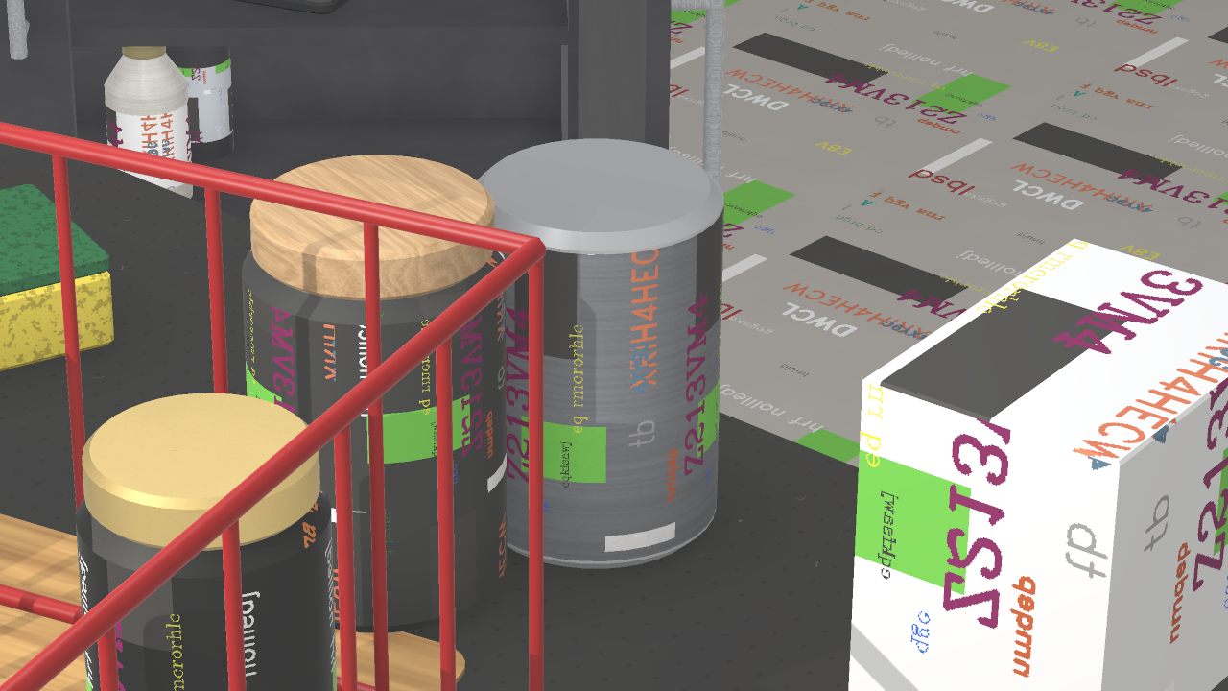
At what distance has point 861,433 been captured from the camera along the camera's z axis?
829 mm

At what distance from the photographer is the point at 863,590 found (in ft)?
2.78

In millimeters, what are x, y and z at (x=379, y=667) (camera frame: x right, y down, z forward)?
(-64, 88, 977)

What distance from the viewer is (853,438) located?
256.6 cm

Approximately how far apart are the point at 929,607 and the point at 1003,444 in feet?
0.17

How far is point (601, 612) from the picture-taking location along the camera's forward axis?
1036mm

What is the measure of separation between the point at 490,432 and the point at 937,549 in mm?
213

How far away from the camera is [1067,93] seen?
10.286ft

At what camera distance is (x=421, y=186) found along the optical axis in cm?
100.4

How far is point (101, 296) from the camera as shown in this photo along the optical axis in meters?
1.17

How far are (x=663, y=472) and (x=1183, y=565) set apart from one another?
24.5 cm

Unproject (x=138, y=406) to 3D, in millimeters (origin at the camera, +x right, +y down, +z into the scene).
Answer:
(-123, 16, 922)

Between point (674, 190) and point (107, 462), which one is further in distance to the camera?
point (674, 190)

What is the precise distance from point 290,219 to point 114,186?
12.94 inches

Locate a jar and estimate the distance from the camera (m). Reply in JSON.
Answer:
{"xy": [329, 358], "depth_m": 0.977}

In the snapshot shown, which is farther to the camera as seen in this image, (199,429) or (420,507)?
(420,507)

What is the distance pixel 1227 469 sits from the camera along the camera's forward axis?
83.7cm

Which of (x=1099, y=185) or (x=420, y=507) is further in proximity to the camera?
(x=1099, y=185)
